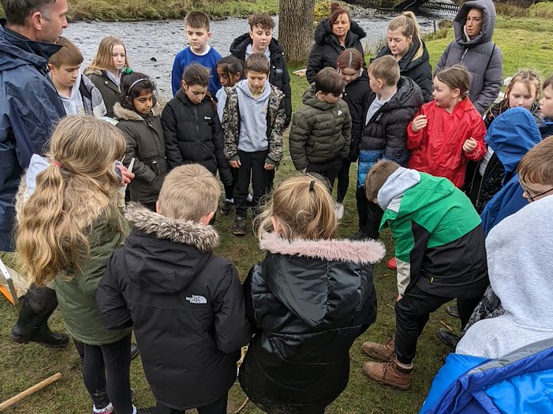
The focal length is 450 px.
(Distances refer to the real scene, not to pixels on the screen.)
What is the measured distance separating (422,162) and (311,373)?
9.14 ft

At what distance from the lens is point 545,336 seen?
1351 mm

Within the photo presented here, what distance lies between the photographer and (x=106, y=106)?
4329 millimetres

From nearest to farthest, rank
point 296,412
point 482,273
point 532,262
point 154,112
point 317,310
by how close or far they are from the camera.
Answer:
point 532,262
point 317,310
point 296,412
point 482,273
point 154,112

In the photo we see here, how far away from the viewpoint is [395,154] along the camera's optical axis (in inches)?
165

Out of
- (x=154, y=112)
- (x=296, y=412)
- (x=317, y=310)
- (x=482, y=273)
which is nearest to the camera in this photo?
(x=317, y=310)

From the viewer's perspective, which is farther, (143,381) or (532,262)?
(143,381)

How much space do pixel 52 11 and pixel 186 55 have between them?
2770mm

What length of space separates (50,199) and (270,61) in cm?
407

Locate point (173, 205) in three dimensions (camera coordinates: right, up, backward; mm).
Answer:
(-440, -1, -1926)

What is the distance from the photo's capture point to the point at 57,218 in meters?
2.09

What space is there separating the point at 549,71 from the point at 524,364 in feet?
41.4

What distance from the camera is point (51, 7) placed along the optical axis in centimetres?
273

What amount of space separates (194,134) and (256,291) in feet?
9.17

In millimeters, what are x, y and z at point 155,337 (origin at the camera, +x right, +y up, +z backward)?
(-539, -592, -1955)

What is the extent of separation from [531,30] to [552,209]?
2032cm

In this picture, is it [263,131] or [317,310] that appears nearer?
[317,310]

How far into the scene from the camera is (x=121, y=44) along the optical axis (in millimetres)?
4510

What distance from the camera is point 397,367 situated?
2979 mm

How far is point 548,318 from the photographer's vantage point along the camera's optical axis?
138 cm

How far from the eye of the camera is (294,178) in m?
2.08

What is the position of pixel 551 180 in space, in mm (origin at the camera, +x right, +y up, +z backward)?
(1405, 125, -2265)
